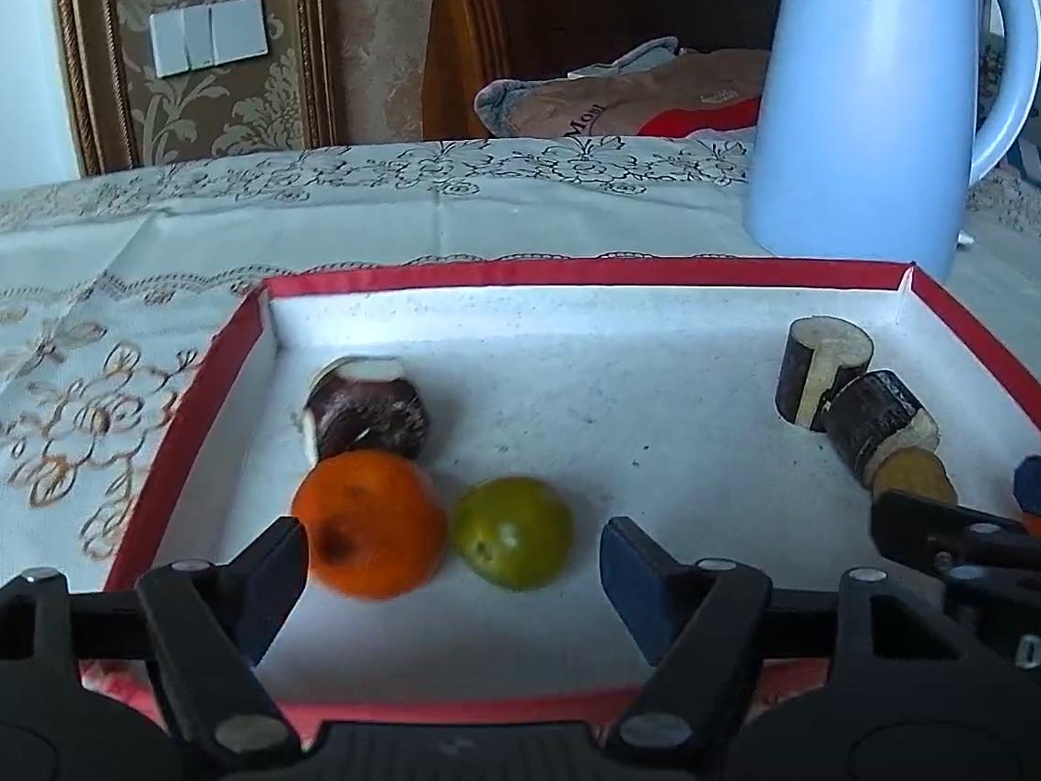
Is the green citrus fruit at <510, 527> under 20 mm across? Format: JSON
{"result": false}
To move the orange at <372, 515> onto the spot where the green citrus fruit at <510, 527> is, which way and how far in camera left/right, up/down and forward/back? In mm, please. Positive means right and down and forward. Format: JSON
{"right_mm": 36, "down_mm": 3, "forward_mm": -1}
